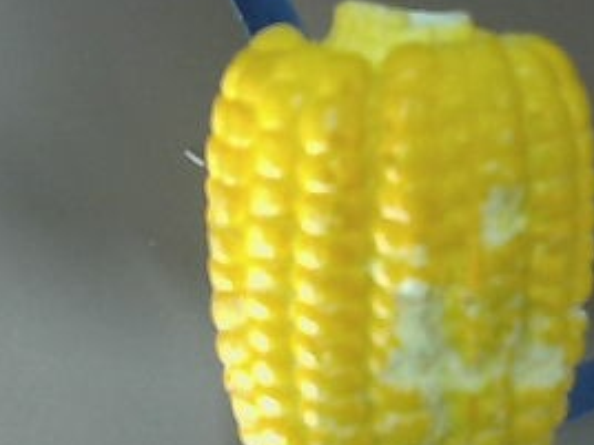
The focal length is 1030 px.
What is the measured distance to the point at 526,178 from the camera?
0.12m

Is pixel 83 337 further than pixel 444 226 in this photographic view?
Yes

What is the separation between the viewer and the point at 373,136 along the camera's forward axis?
118 millimetres

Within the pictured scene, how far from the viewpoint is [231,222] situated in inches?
4.98

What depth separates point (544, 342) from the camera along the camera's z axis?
0.13m

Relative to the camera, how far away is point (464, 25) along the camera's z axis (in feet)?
0.42

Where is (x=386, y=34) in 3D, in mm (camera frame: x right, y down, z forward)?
(11, -23, 126)

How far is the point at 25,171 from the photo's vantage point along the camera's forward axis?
0.20m

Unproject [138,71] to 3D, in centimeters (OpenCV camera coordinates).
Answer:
(-3.0, -2.9, 19.5)

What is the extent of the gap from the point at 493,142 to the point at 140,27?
0.10m

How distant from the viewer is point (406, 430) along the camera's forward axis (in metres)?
0.12

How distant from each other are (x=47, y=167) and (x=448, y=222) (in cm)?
10.5

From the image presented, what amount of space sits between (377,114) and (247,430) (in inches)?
1.79

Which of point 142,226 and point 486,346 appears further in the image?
point 142,226

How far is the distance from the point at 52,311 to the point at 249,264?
9.4 centimetres

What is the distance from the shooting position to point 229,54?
0.19m

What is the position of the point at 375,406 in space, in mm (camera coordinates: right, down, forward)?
(9, 22, 125)

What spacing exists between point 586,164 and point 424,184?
0.079 feet

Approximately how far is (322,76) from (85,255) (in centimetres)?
9.8

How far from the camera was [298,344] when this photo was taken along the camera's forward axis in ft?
0.41
